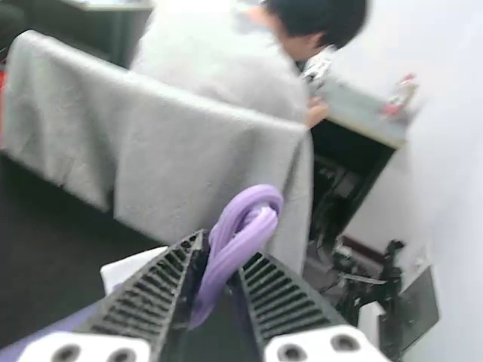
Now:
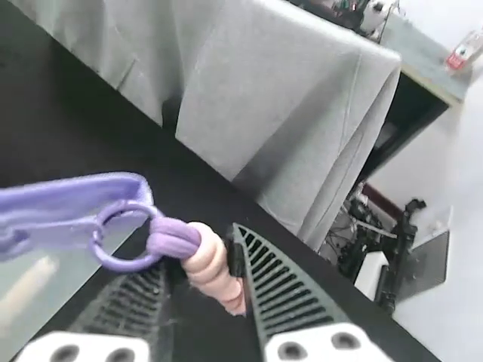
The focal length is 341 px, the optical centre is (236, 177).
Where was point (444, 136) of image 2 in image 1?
[401, 177]
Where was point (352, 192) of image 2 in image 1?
[332, 246]
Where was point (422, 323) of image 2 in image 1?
out of view
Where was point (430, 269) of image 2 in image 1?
[424, 309]
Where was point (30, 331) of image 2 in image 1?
out of view
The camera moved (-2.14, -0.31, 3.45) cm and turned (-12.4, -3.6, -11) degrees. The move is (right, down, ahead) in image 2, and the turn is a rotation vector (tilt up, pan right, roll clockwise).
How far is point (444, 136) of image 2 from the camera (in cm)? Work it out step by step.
Same point in image 1: (401, 177)
Lens distortion: small
Corrected for the turn = (401, 177) rotated by (12.4, 3.6, 11) degrees = (435, 137)
Disparity in x = 435 − 444 = -9 px, too small to triangulate
Depth by eye ≈ 156.1 cm
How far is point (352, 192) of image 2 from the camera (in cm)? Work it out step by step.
Same point in image 1: (332, 246)
Lens distortion: small
Corrected for the turn = (332, 246) rotated by (12.4, 3.6, 11) degrees = (345, 191)
Disparity in x = 345 − 352 = -7 px, too small to triangulate
Depth by eye ≈ 175.5 cm
